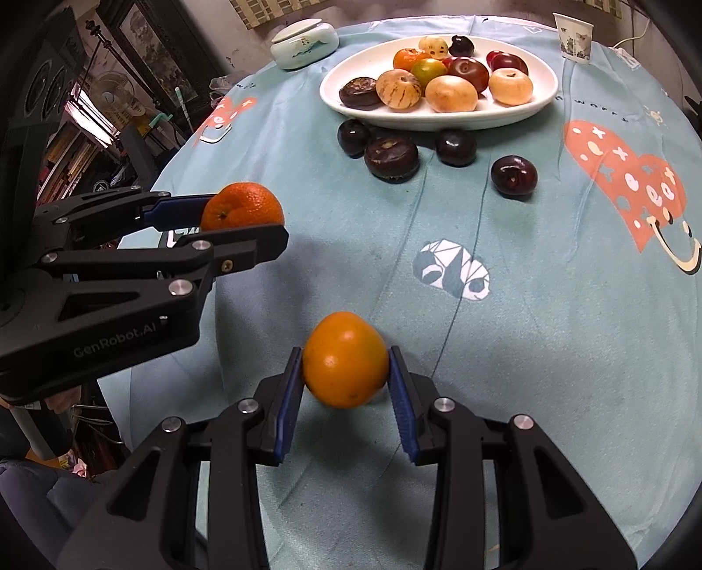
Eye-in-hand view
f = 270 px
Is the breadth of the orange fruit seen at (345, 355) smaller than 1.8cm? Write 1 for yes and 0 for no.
0
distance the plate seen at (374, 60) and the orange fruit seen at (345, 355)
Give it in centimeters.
37.0
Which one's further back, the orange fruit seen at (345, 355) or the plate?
plate
